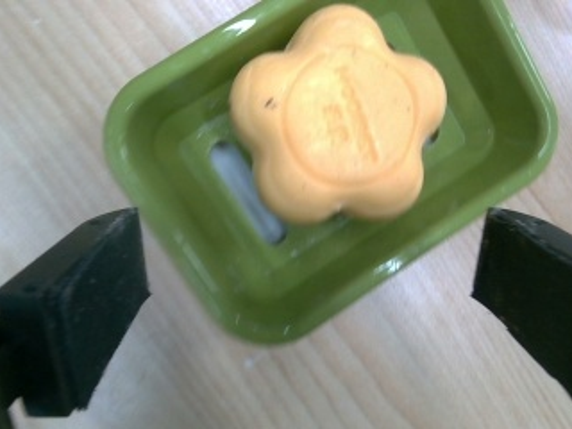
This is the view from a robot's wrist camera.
Q: What would you say the width of the yellow flower-shaped soap bar is?
A: 2.2 inches
Q: Tell me how far into the scene the yellow flower-shaped soap bar sits, measured from the camera.
A: 3.9 inches
